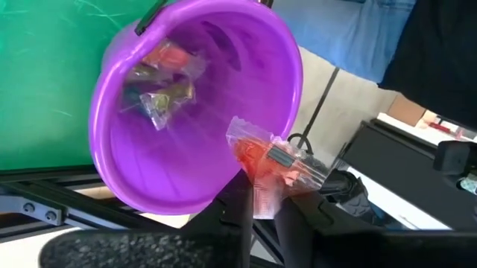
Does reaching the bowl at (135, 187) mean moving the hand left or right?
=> Confirmed: left.
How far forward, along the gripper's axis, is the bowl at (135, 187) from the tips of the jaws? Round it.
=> Something like 5 centimetres.
